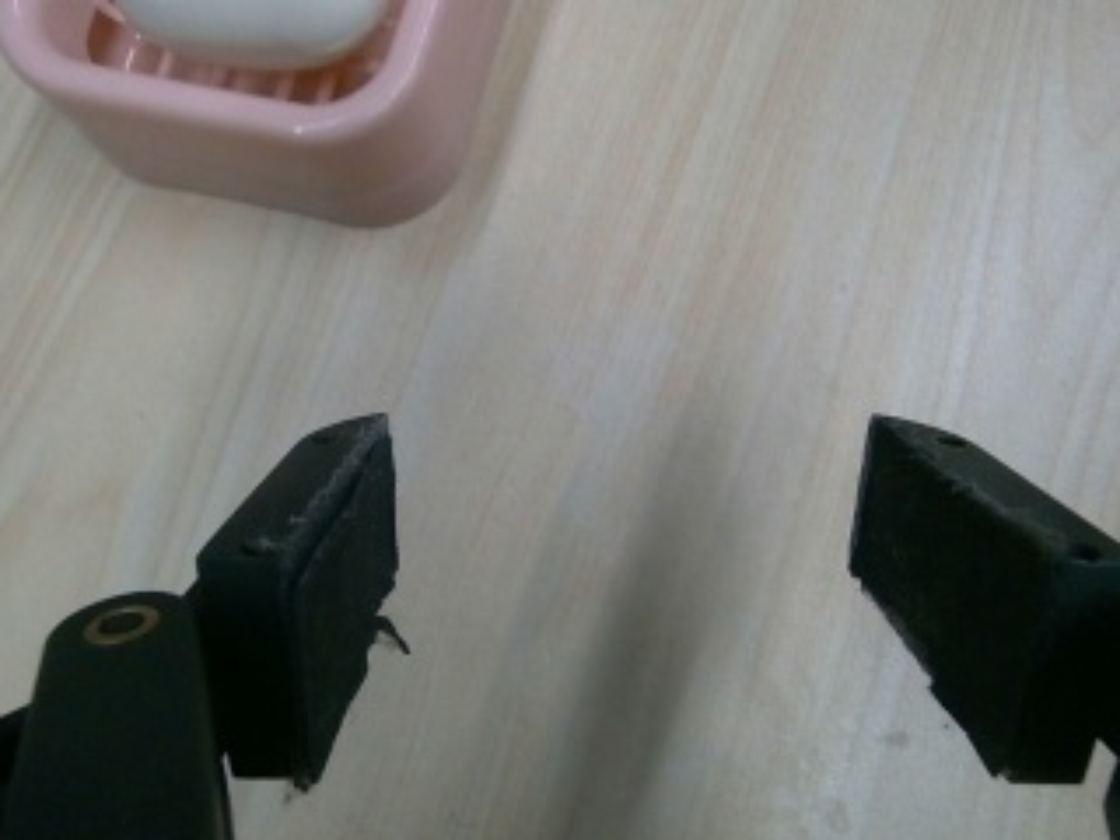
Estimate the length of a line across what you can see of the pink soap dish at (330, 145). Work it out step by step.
True span ≈ 7.8 cm
Edges: (68, 113), (474, 113)
Span in the image = 474 - 68 = 406 px
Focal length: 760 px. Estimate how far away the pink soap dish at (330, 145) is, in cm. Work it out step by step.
Distance = focal length × true span / span in the image = 760 × 7.8 / 406 = 14.6 cm
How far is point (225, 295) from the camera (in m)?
0.163
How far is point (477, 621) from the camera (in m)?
0.149
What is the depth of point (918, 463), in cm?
8.7
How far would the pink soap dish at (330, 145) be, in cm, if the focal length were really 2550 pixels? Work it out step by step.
Distance = focal length × true span / span in the image = 2550 × 7.8 / 406 = 49.0 cm
